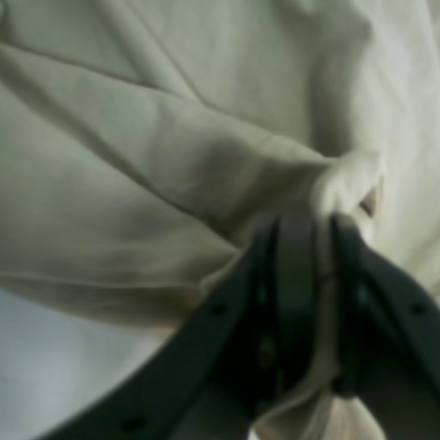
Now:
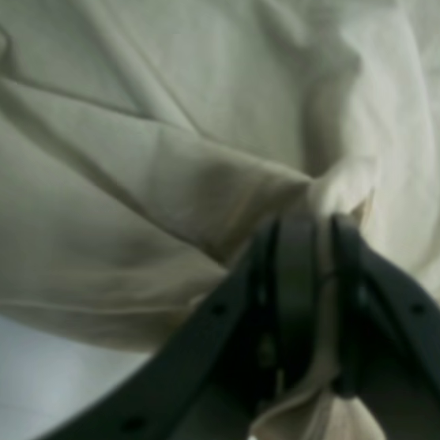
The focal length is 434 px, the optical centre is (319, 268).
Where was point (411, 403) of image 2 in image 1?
on the gripper
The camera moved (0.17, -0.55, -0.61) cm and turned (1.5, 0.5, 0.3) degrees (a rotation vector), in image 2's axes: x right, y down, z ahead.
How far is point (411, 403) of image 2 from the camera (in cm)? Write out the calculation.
In image 1: it moves with the camera, so can't triangulate
Estimated depth ≈ 7.4 cm
